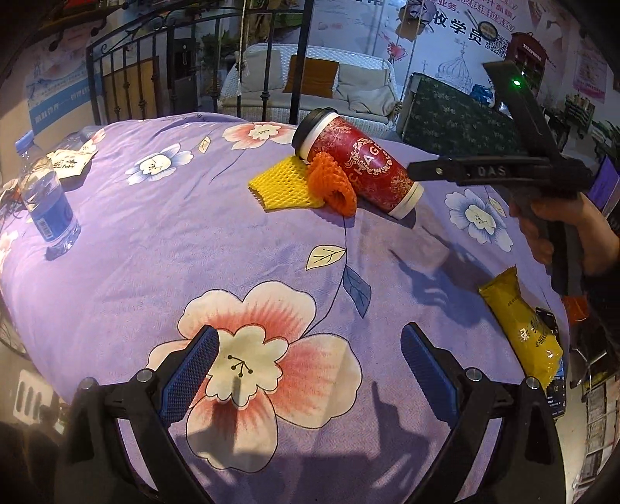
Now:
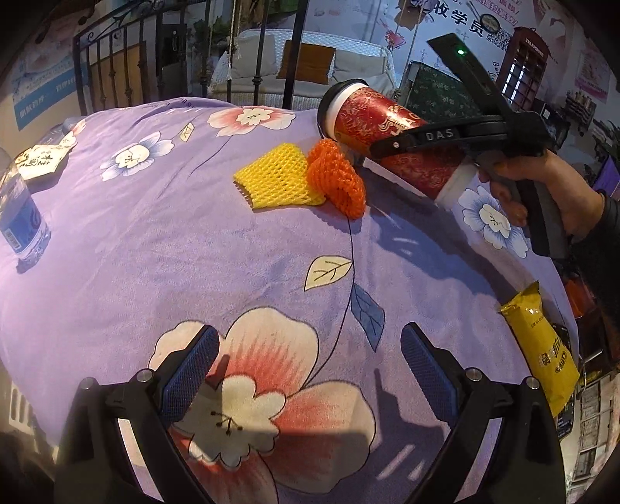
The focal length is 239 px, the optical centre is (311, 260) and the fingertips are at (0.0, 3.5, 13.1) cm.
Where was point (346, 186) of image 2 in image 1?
[340, 186]
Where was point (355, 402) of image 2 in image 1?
[344, 352]
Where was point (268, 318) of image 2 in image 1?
[277, 288]
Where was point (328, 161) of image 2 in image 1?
[325, 169]
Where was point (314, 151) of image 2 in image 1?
[313, 162]
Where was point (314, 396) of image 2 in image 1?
[311, 344]
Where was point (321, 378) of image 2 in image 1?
[316, 331]
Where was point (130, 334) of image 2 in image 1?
[162, 301]
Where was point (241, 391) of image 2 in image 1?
[254, 337]
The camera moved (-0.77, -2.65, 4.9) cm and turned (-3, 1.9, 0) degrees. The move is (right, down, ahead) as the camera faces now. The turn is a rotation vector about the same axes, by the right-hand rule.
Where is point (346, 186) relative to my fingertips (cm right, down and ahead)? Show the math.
In image 1: (340, 186)
Lens distortion: too large to triangulate
Depth ≈ 20.9 cm
Right of the camera ≈ 3.2 cm
Down from the camera ≈ -6.8 cm
Offset = (right, down, depth) - fingertips = (3.2, -6.8, 20.9) - (0.0, 3.5, 13.1) = (3.2, -10.3, 7.8) cm
Would closing now pinch that exact spot? no
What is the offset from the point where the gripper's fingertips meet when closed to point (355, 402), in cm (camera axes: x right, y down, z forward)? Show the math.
In image 1: (344, 352)
Lens distortion: too large to triangulate
Depth ≈ 12.7 cm
Right of the camera ≈ 2.8 cm
Down from the camera ≈ 8.8 cm
Offset = (right, down, depth) - fingertips = (2.8, 8.8, 12.7) - (0.0, 3.5, 13.1) = (2.8, 5.3, -0.4) cm
Would closing now pinch that exact spot? no
